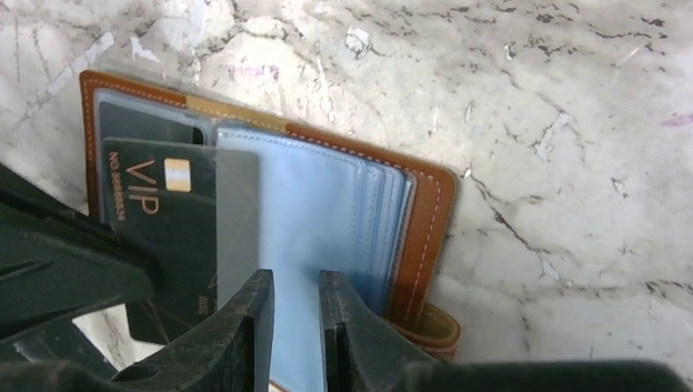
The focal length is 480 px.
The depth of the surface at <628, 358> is 120 mm.
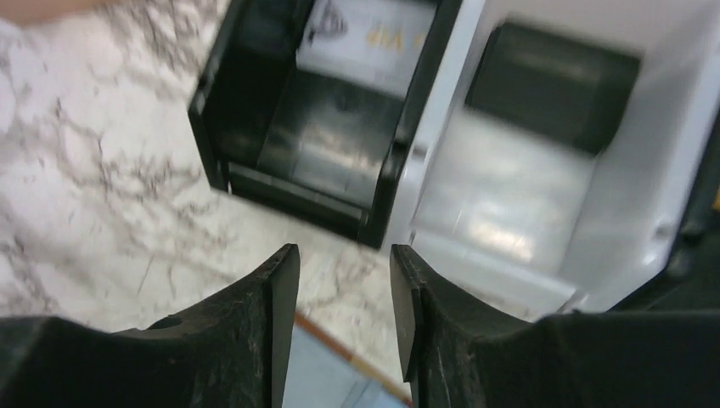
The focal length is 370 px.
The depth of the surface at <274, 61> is 243 mm.
